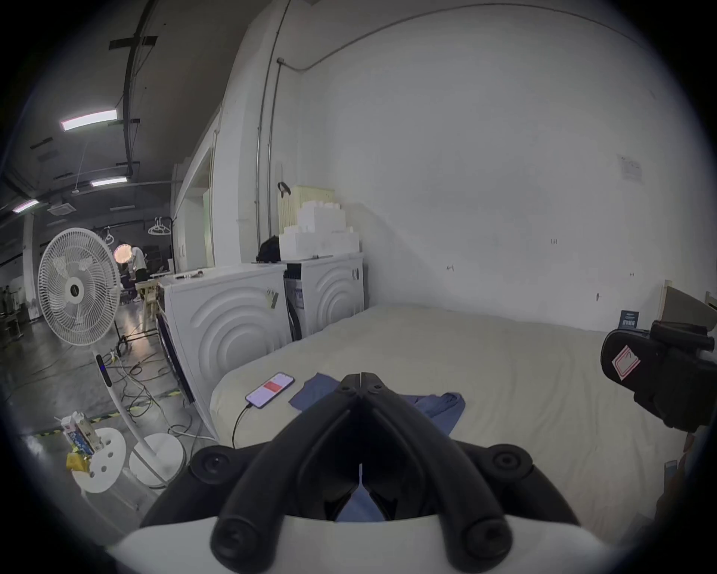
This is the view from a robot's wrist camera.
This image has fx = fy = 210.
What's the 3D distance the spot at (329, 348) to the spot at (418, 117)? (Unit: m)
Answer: About 1.556 meters.
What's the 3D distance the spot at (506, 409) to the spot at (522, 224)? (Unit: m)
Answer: About 1.006 meters.
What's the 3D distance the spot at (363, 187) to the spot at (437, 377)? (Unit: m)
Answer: About 1.417 meters.
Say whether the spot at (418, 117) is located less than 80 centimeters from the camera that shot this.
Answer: no
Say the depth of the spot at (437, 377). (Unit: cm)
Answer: That's 60.3 centimeters.
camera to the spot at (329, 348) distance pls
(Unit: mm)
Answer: The spot at (329, 348) sits about 843 millimeters away.
